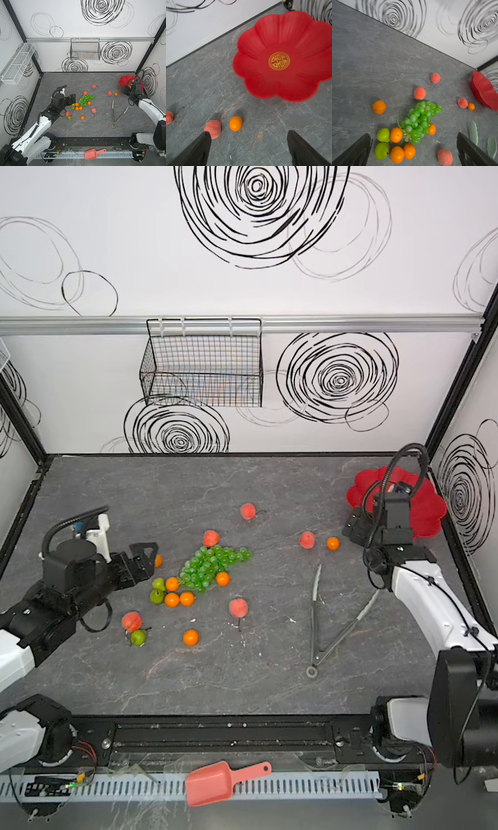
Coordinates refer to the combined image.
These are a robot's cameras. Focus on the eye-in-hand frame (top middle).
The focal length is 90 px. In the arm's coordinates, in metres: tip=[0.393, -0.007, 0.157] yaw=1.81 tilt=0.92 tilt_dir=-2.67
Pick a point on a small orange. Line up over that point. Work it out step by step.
Small orange: at (235, 123)
Going straight down, the gripper lands at: (265, 130)
Gap right in the image: about -0.064 m
Gap up in the image: about 0.015 m
Image right, in the arm's axes = (cos(yaw), sin(yaw)) = (cos(1.81), sin(1.81)) = (-0.237, 0.972)
Image up, in the arm's axes = (-sin(yaw), cos(yaw)) = (-0.972, -0.237)
Move = gap right * image right + gap up * image up = -0.064 * (-0.237, 0.972) + 0.015 * (-0.972, -0.237) = (0.001, -0.066) m
New position = tip + move = (0.393, -0.007) + (0.001, -0.066) = (0.394, -0.073) m
Length of the move = sqrt(0.001^2 + (-0.066)^2) = 0.066 m
Lined up already (within 0.02 m)? 0.066 >= 0.02, so no
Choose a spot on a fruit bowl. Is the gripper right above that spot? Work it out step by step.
Fruit bowl: at (262, 40)
Going straight down, the gripper lands at: (265, 130)
Gap right in the image: about 0.013 m (measured in the arm's xy plane; from this camera angle, the point appears left of the landing spot)
Gap up in the image: about 0.249 m
Image right, in the arm's axes = (cos(yaw), sin(yaw)) = (cos(1.81), sin(1.81)) = (-0.237, 0.972)
Image up, in the arm's axes = (-sin(yaw), cos(yaw)) = (-0.972, -0.237)
Move = gap right * image right + gap up * image up = 0.013 * (-0.237, 0.972) + 0.249 * (-0.972, -0.237) = (-0.245, -0.046) m
New position = tip + move = (0.393, -0.007) + (-0.245, -0.046) = (0.148, -0.053) m
Length of the move = sqrt((-0.245)^2 + (-0.046)^2) = 0.249 m
Lined up (within 0.02 m)? 0.249 >= 0.02, so no
